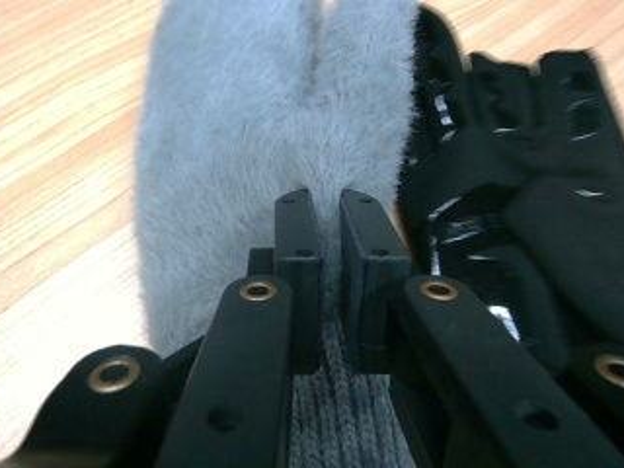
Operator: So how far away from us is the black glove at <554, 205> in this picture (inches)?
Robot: roughly 6.5 in
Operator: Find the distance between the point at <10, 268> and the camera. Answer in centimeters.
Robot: roughly 15.9 cm
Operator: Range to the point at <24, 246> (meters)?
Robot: roughly 0.162 m
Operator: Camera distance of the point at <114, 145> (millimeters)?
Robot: roughly 182 mm
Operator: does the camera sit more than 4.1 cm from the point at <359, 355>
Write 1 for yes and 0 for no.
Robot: 1
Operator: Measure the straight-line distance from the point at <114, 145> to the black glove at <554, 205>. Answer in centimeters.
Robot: roughly 18.3 cm
